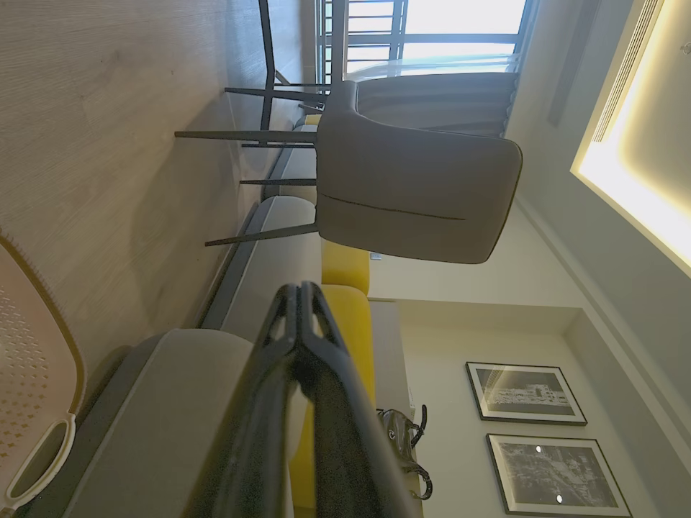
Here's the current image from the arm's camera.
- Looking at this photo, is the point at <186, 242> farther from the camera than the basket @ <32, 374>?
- Yes.
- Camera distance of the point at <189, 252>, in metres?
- Somewhere near 1.065 metres.
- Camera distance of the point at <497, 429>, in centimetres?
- Approximately 219.3 centimetres.
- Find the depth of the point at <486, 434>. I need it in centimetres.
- The camera is 216.4 centimetres from the point at <486, 434>.
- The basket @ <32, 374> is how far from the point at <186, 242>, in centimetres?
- Straight line: 66.1 centimetres.
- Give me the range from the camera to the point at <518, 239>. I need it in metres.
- About 3.383 metres from the camera.
